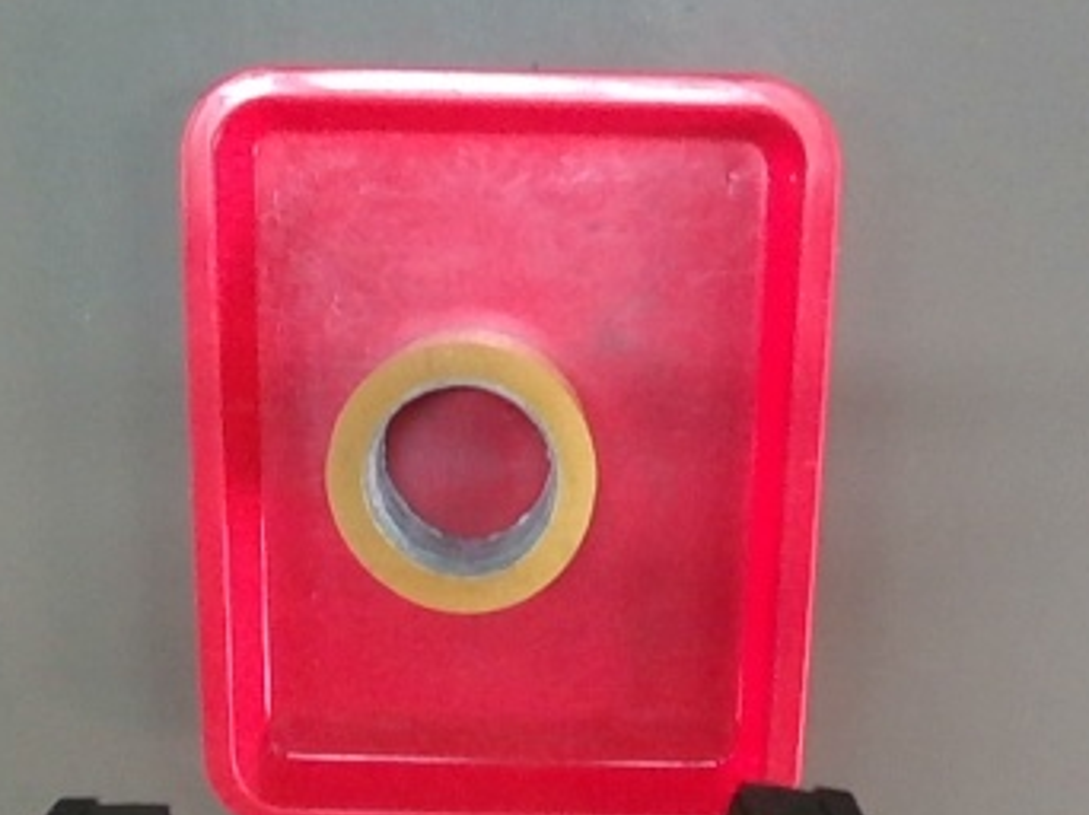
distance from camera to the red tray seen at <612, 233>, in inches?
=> 20.7in, roughly.
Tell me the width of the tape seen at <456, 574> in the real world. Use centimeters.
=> About 11.1cm, judging by the image.
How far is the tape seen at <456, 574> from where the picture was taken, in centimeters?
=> 50.9cm or so.
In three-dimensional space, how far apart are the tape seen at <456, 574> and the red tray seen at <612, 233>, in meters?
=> It's about 0.158m.
